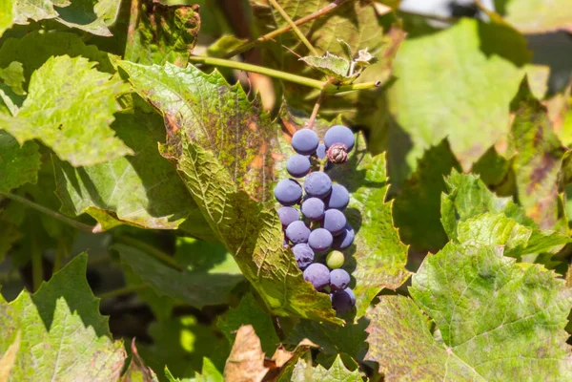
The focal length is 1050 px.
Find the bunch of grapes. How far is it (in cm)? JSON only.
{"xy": [318, 211], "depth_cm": 52.0}
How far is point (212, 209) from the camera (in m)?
0.51
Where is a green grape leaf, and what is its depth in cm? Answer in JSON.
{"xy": [231, 176], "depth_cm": 52.6}
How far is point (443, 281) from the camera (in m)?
0.53
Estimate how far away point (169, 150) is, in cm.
51.0
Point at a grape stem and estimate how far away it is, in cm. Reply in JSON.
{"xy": [284, 74], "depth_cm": 54.7}
